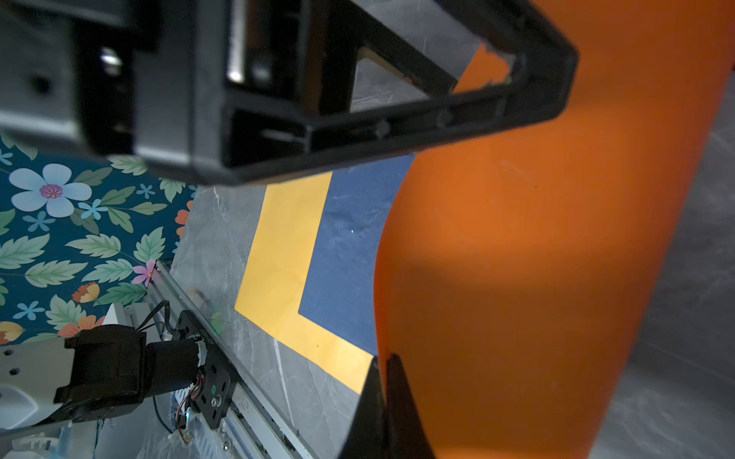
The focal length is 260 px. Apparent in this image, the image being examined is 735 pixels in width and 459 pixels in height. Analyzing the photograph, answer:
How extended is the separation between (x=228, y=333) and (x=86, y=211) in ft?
1.31

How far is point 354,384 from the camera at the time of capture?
0.794 ft

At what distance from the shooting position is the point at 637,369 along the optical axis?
0.14 m

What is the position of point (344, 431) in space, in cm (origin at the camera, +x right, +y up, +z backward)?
(-3.1, -18.0, -23.8)

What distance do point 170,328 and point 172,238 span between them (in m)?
0.23

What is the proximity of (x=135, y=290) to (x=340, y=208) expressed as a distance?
634 mm

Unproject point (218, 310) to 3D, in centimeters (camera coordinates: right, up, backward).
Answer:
(-25.0, -12.8, -40.3)

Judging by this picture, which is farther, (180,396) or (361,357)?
(180,396)

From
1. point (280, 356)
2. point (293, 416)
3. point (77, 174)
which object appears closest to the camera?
point (293, 416)

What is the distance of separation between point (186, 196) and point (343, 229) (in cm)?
56.9

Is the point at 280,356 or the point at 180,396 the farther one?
the point at 180,396

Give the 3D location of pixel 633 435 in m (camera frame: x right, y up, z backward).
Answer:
(0.139, -0.109, -0.140)

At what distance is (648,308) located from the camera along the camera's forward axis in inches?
5.77

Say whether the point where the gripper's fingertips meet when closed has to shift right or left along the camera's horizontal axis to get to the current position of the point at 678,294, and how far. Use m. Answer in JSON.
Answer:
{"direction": "right", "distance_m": 0.164}

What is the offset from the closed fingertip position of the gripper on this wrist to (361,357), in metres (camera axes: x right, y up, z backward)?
(-0.016, -0.068, -0.149)

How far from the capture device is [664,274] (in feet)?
0.48

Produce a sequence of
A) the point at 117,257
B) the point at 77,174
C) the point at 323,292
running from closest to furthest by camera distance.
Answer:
the point at 323,292 < the point at 77,174 < the point at 117,257

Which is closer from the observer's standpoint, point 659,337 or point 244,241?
point 659,337

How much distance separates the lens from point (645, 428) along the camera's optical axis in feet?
0.45

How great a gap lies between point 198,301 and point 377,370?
48.6 centimetres

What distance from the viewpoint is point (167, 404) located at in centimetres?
41.0

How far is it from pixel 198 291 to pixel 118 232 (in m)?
0.25

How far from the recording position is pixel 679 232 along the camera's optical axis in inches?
5.67

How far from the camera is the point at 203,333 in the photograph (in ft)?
1.31

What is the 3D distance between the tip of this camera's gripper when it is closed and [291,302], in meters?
0.24

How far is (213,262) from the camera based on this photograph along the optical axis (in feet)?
1.46

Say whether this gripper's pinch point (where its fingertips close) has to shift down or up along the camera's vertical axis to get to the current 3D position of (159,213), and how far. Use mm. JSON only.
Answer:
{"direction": "up", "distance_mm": 73}
